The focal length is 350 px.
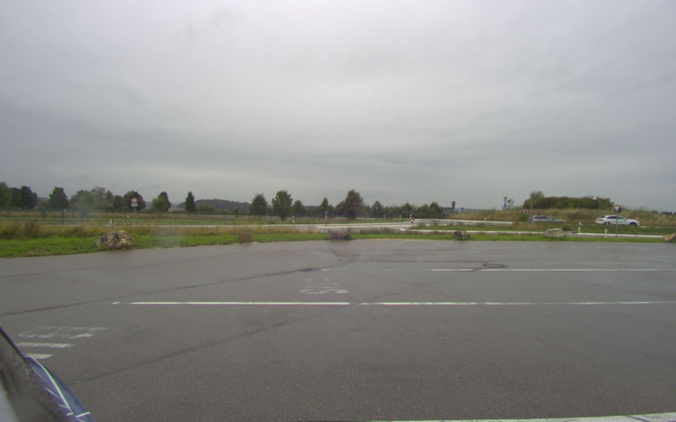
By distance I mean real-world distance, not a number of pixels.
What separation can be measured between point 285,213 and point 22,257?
4204 cm

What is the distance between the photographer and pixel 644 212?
2392 inches

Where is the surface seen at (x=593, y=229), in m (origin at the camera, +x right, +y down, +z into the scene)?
(30.53, 2.21, 41.09)

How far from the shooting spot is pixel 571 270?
9.77 m

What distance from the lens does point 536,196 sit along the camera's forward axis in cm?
7647

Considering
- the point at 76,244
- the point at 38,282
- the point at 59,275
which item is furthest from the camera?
the point at 76,244

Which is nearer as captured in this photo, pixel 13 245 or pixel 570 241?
pixel 13 245

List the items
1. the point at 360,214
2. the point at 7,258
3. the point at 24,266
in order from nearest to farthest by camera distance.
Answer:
the point at 24,266 → the point at 7,258 → the point at 360,214

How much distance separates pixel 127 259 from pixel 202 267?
108 inches

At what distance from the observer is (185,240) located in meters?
15.2

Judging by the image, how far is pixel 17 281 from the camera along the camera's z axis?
7281mm

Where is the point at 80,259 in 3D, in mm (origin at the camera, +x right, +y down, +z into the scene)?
(-7340, 1394, 10208)

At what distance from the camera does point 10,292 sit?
20.9 feet

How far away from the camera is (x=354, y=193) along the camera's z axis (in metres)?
63.6

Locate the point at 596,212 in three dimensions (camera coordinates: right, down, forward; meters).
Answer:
(45.25, 0.38, 60.15)

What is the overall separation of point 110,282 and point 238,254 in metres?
5.11

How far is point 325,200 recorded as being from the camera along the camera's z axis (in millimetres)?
76451

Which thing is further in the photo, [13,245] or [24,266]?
[13,245]

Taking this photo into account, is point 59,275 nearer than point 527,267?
Yes

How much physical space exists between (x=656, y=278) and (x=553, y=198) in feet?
235

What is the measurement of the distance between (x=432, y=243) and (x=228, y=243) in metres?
9.39

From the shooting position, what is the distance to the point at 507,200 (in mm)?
45012

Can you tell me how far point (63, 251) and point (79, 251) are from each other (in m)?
0.40
